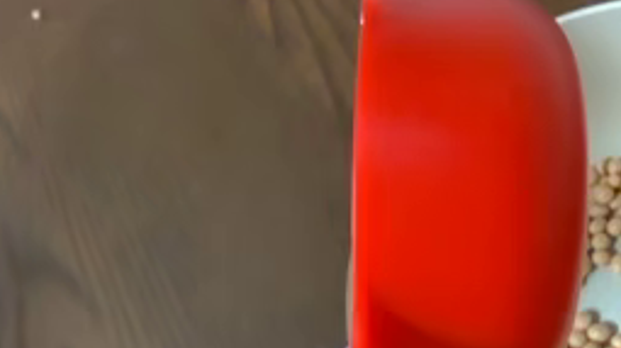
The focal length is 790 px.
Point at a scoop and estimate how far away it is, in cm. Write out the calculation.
Location: (468, 110)
Opposite edges: (351, 270), (577, 275)
Size in the image = sqrt((577 - 351)**2 + (275 - 270)**2) = 226 px
Physical size ~ 2.8 cm
Depth = focal length * physical size / size in the image = 790 * 2.8 / 226 = 9.8 cm
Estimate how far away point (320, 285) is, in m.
0.385
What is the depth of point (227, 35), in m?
0.467
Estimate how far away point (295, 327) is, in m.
0.386
